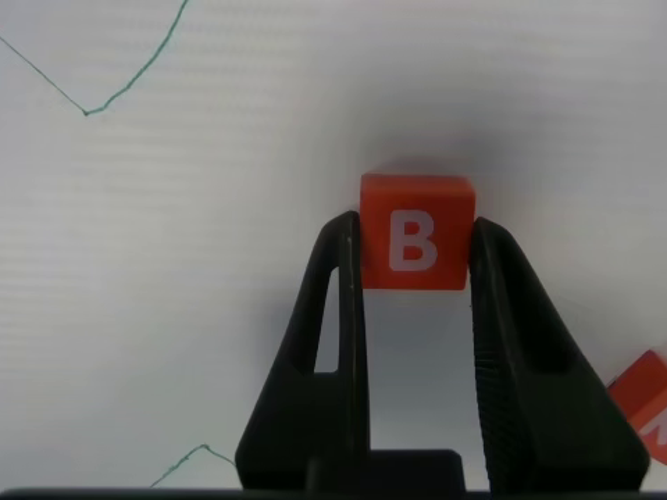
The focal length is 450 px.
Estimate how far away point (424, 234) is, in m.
0.115
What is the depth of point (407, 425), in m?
0.168
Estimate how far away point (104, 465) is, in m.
0.174
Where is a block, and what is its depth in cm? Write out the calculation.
Position in the image: (417, 207)
Edge pixels: (362, 230), (470, 233)
Size in pixels = sqrt((470 - 362)**2 + (233 - 230)**2) = 108 px
True size ~ 2.8 cm
Distance from the camera = focal length * true size / size in pixels = 450 * 2.8 / 108 = 11.7 cm
